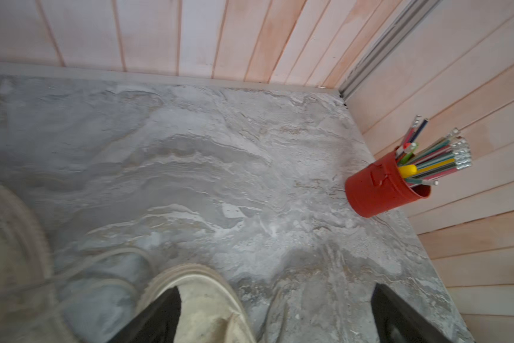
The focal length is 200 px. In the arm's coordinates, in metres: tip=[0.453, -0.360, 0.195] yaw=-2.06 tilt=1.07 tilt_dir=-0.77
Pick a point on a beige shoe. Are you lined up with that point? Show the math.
Beige shoe: at (213, 327)
Where the gripper would land if it went straight down: (217, 300)
Offset right in the picture ≈ 0.001 m
Offset up in the picture ≈ -0.020 m
Picture right, in the arm's axes = (cos(yaw), sin(yaw)) = (cos(-2.06), sin(-2.06)) = (-0.470, -0.883)
Picture up, in the arm's axes = (-sin(yaw), cos(yaw)) = (0.883, -0.470)
Move = offset right * picture right + offset up * picture up = 0.001 * (-0.470, -0.883) + (-0.020) * (0.883, -0.470) = (-0.018, 0.009) m
New position = tip + move = (0.453, -0.360) + (-0.018, 0.009) = (0.435, -0.351) m
Length of the move = sqrt((-0.018)^2 + 0.009^2) = 0.02012 m
Lined up (within 0.02 m)? 0.02012 >= 0.02, so no
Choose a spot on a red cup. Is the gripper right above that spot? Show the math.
Red cup: at (377, 190)
Where the gripper would land if it went straight down: (217, 300)
Offset right in the picture ≈ 0.254 m
Offset up in the picture ≈ 0.162 m
Picture right, in the arm's axes = (cos(yaw), sin(yaw)) = (cos(-2.06), sin(-2.06)) = (-0.470, -0.883)
Picture up, in the arm's axes = (-sin(yaw), cos(yaw)) = (0.883, -0.470)
Move = offset right * picture right + offset up * picture up = 0.254 * (-0.470, -0.883) + 0.162 * (0.883, -0.470) = (0.024, -0.300) m
New position = tip + move = (0.453, -0.360) + (0.024, -0.300) = (0.477, -0.660) m
Length of the move = sqrt(0.024^2 + (-0.300)^2) = 0.301 m
Lined up (within 0.02 m)? 0.301 >= 0.02, so no
